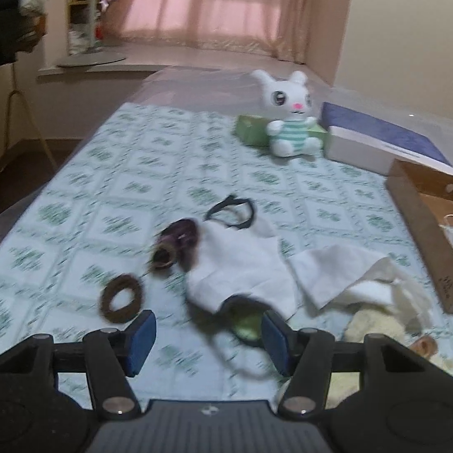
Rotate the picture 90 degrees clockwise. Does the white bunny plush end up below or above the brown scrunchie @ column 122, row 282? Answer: below
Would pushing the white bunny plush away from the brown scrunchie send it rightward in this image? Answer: yes
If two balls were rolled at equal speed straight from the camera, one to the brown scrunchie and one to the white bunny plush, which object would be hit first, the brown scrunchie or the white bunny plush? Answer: the brown scrunchie
